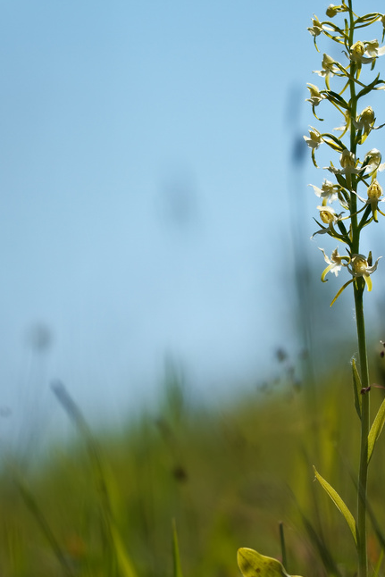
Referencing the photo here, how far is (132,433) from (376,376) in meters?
3.34

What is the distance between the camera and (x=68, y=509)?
3.89m

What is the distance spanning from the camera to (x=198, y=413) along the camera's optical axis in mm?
5882

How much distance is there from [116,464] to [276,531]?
2270 millimetres

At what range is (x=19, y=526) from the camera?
13.3ft

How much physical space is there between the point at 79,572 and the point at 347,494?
3.85 ft

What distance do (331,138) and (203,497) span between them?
2.95 m

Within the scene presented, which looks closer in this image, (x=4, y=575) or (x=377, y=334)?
(x=4, y=575)

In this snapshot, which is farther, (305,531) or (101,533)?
(101,533)

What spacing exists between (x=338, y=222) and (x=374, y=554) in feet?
4.49

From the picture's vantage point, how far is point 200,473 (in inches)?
201

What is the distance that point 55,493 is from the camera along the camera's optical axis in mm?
4948

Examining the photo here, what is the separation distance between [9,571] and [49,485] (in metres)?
2.30

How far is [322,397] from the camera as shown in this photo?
4566 mm

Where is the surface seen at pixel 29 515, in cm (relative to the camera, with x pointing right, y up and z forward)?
(-101, -142, 474)

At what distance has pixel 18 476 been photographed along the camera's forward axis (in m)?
3.44

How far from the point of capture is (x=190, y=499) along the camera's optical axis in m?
4.08

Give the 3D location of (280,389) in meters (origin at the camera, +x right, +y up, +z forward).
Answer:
(0.47, -0.54, 4.01)

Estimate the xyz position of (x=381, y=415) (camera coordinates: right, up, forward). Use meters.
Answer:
(0.50, -0.34, 1.98)

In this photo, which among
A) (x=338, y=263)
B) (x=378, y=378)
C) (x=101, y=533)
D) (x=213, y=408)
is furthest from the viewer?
(x=213, y=408)

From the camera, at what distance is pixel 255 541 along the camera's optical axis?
11.9ft

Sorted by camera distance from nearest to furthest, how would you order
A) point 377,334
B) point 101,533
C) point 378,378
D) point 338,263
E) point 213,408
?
point 338,263, point 378,378, point 101,533, point 377,334, point 213,408

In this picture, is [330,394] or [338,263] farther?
[330,394]
